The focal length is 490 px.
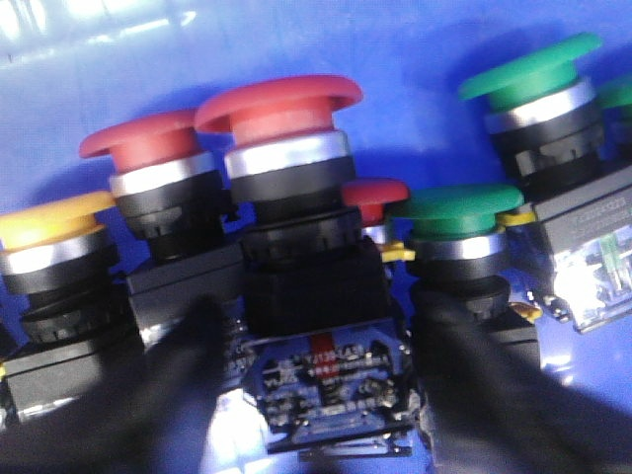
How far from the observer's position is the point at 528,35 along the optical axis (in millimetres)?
156

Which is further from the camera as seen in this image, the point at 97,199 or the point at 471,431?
the point at 97,199

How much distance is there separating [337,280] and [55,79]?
4.26 inches

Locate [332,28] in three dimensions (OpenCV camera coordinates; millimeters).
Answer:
(5, -59, 152)

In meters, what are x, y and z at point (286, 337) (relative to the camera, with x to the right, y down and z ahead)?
(-0.006, 0.025, 0.100)

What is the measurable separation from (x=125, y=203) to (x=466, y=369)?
0.091 m

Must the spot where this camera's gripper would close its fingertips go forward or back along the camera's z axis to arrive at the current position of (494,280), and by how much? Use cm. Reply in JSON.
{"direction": "forward", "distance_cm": 1.8}

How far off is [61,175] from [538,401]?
0.140 m

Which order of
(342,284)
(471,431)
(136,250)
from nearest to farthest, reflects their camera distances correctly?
(471,431) < (342,284) < (136,250)

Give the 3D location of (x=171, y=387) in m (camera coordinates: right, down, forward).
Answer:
(-0.022, 0.026, 0.075)

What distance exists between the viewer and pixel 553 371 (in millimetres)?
165

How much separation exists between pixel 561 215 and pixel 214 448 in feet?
0.419

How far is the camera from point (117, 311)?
133mm

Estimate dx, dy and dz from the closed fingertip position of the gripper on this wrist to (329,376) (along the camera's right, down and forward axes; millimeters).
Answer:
(3, 0, -15)

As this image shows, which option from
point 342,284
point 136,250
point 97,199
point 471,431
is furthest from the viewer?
point 136,250

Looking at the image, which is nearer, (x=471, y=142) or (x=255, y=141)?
(x=255, y=141)

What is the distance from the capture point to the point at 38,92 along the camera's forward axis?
0.146 metres

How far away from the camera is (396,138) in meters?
0.154

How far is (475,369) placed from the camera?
79 mm

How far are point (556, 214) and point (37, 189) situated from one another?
15.1cm

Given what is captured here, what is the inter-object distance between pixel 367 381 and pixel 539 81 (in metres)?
0.091

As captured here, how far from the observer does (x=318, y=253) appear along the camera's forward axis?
0.101 meters

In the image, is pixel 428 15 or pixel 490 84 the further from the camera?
pixel 428 15

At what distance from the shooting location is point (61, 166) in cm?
14.9

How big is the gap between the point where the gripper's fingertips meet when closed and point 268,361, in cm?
1.8

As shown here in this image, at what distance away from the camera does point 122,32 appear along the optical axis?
0.147 meters

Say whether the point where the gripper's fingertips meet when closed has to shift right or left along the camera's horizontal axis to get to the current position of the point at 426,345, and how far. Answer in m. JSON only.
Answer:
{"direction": "right", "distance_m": 0.024}
